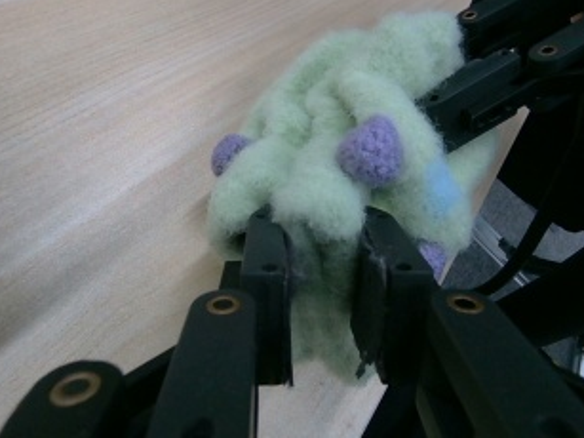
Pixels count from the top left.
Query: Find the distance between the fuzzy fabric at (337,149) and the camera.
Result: about 92mm
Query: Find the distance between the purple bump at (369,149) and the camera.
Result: about 87mm
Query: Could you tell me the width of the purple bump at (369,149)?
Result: about 13mm
